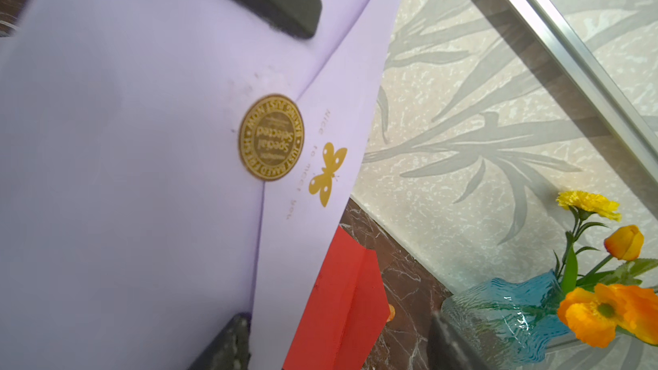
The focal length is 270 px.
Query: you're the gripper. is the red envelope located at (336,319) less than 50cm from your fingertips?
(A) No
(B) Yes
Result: (B)
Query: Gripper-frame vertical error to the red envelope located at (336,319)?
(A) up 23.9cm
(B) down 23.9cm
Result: (B)
